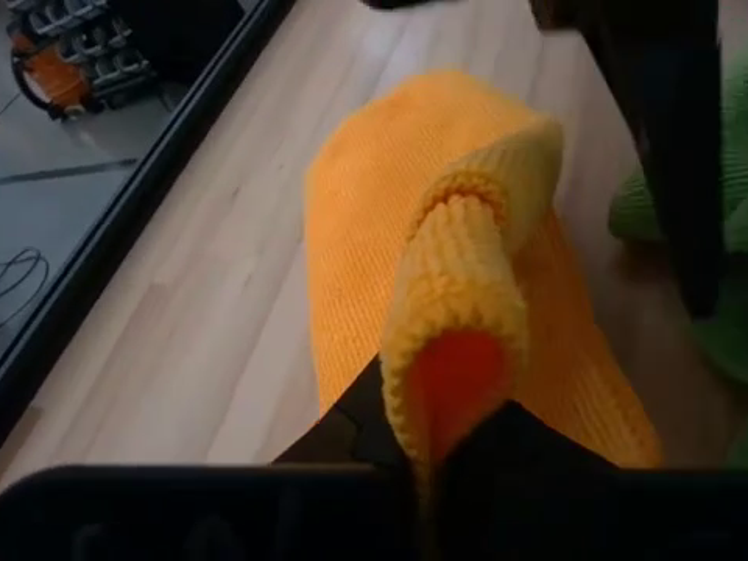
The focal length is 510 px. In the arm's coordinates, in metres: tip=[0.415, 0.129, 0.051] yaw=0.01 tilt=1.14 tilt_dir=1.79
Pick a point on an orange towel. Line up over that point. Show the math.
Orange towel: pixel (463, 296)
Where the gripper would land: (486, 467)
Error right in the picture ≈ 0.020 m (measured parallel to the ground, though from here the point appears left of the landing spot)
Error up in the picture ≈ -0.018 m (measured parallel to the ground, though from here the point appears above the landing spot)
Picture right, in the arm's axes = (cos(yaw), sin(yaw)) = (cos(0.01), sin(0.01)) = (1.000, 0.010)
Picture up, in the arm's axes = (-sin(yaw), cos(yaw)) = (-0.010, 1.000)
Move = error right × picture right + error up × picture up = 0.020 × (1.000, 0.010) + (-0.018) × (-0.010, 1.000) = (0.020, -0.018) m
Goal = tip + move = (0.415, 0.129) + (0.020, -0.018) = (0.435, 0.111) m
Distance to move = √(0.020² + (-0.018)²) = 0.027 m
Lined up to begin with (within 0.02 m)? 0.027 ≥ 0.02, so no
